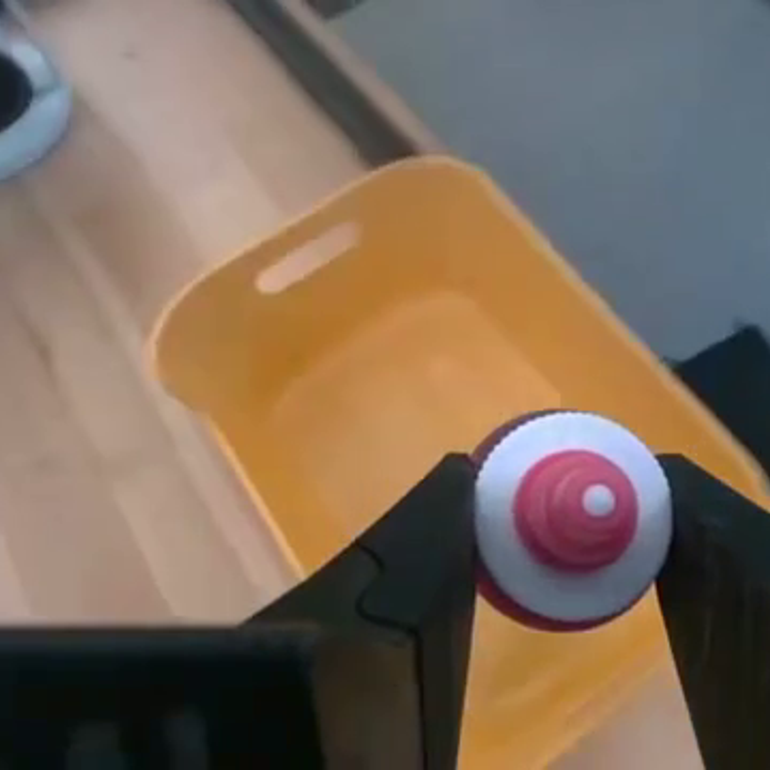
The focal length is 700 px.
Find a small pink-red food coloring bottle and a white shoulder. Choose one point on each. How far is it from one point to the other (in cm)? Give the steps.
Small pink-red food coloring bottle: at (572, 520), depth ≈ 8.6 cm
White shoulder: at (514, 463), depth ≈ 9.4 cm
Difference across the image ≈ 0.9 cm
Depth difference = 9.4 - 8.6 = 0.8 cm
Total distance = √(difference across the image² + depth difference²) = √(0.9² + 0.8²) = 1.2 cm
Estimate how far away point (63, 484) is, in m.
0.31
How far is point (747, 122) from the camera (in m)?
1.47
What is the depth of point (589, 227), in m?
1.38
